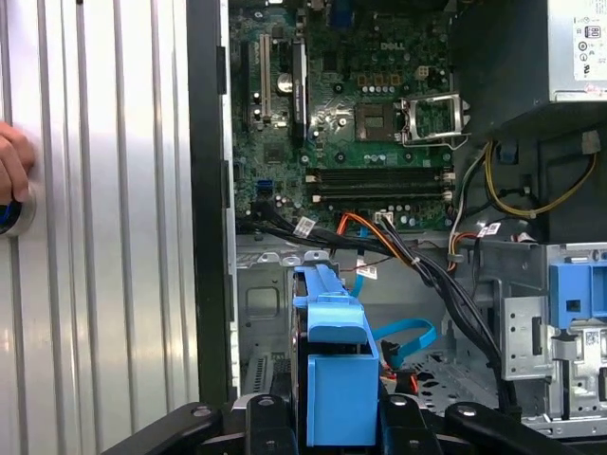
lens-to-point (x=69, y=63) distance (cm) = 41
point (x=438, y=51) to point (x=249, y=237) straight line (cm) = 29
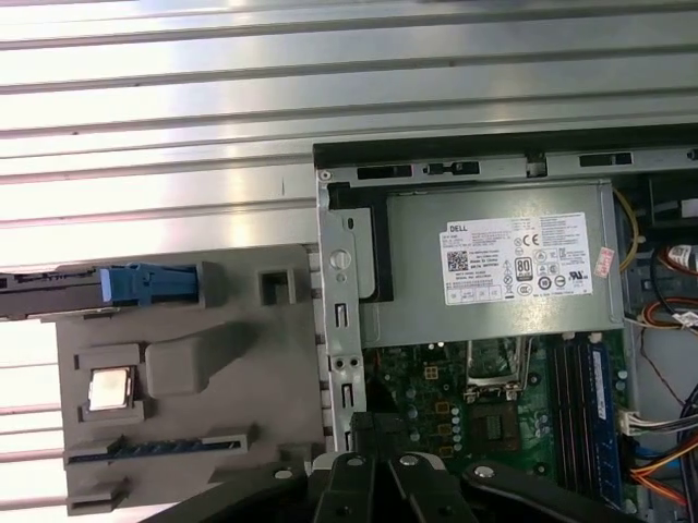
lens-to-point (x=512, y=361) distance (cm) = 36
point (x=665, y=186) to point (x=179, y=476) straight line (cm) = 40
